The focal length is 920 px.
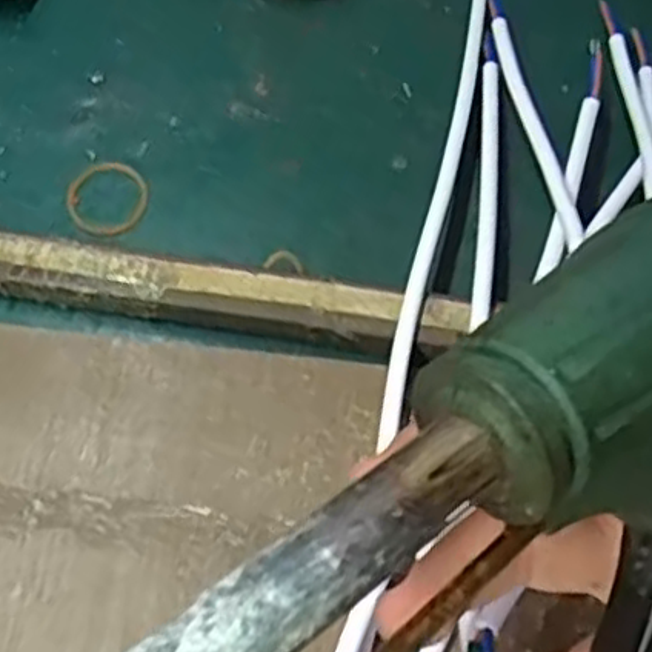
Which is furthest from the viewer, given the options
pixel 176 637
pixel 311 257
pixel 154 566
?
pixel 311 257

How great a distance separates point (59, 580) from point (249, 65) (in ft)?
0.700

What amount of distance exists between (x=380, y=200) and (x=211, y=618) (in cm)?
25.9

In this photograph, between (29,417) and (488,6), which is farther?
(488,6)

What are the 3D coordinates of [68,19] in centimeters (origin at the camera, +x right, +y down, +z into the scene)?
(-11.3, -13.5, 39.1)

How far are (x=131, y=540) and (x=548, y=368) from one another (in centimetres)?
19.2

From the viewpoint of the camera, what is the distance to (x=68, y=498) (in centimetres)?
29.6

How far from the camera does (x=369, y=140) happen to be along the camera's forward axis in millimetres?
367

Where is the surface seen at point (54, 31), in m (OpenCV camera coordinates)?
(-0.119, -0.128, 0.389)

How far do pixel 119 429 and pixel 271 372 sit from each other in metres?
0.053

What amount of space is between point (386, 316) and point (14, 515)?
0.135 metres

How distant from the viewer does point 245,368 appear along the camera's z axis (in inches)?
12.46

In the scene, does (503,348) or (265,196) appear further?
(265,196)

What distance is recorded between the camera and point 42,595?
0.284m

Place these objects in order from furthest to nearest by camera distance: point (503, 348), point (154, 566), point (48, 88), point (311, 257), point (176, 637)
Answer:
point (48, 88) > point (311, 257) > point (154, 566) > point (503, 348) > point (176, 637)

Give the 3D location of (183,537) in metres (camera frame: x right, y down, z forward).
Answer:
(-0.044, 0.064, 0.292)

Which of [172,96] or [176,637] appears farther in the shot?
[172,96]

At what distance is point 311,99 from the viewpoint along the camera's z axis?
37.4 cm

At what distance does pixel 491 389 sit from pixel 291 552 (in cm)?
3.6

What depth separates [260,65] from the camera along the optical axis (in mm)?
378

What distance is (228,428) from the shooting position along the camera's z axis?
308 mm

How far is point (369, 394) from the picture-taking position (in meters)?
0.314

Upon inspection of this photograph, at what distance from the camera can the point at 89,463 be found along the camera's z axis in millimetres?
301
